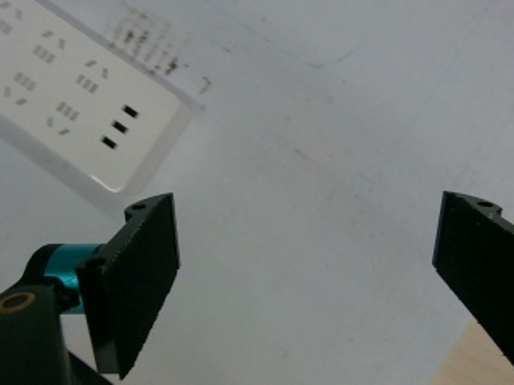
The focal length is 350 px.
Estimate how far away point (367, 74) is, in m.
0.283
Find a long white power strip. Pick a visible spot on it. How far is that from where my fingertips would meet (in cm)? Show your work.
Where the fingertips would meet: pixel (296, 212), depth: about 11.2 cm
Long white power strip: pixel (10, 50), depth: about 26.4 cm
Forward = object depth - fingertip depth = 26.4 - 11.2 = 15.2 cm
Right of the fingertips: about -20.6 cm
Down from the fingertips: about -11.5 cm
Distance = sqrt(forward^2 + right^2 + down^2) = sqrt(15.2^2 + (-20.6)^2 + (-11.5)^2) = 28.1 cm
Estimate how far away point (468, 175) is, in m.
0.275
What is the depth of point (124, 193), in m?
0.286
